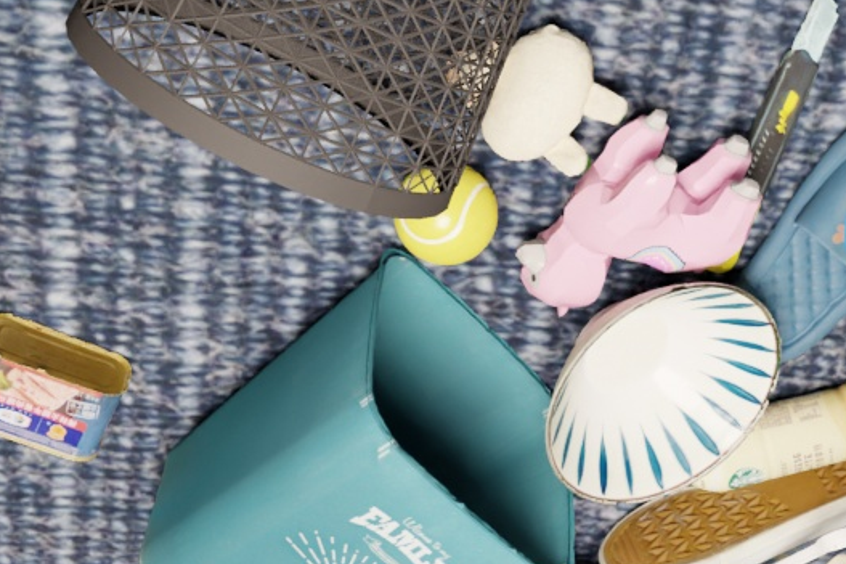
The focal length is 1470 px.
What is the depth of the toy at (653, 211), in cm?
94.7
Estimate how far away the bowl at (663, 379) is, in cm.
99.3
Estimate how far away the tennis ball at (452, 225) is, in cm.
92.6
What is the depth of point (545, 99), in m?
0.88
